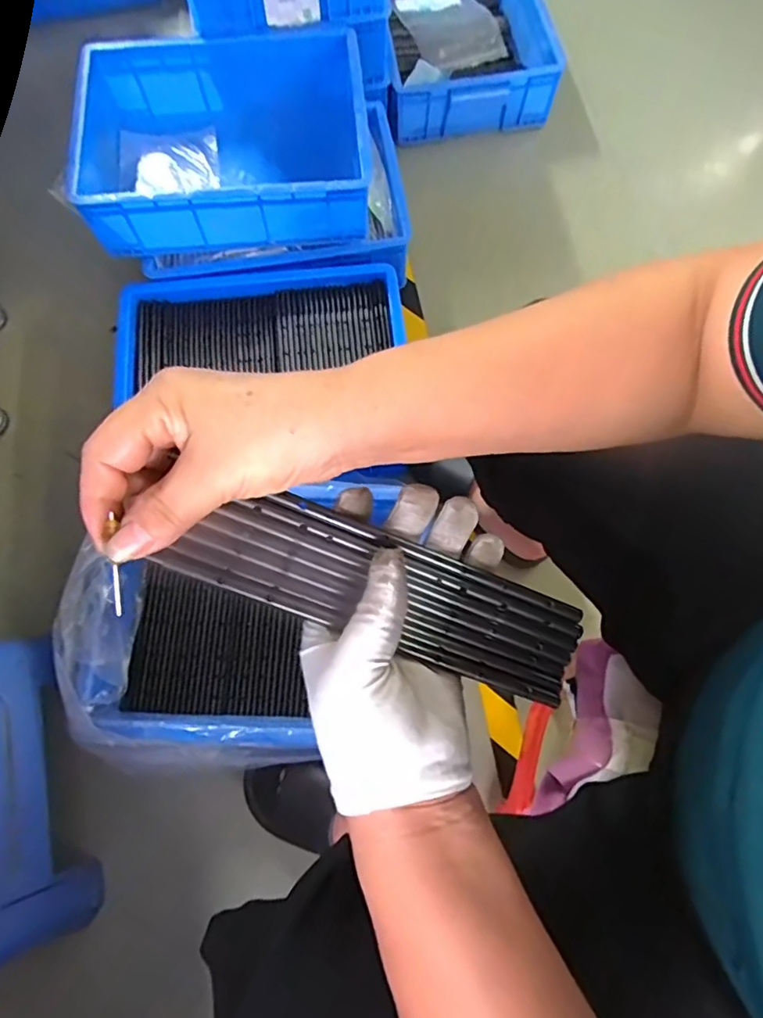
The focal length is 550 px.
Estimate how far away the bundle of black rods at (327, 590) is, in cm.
27.5
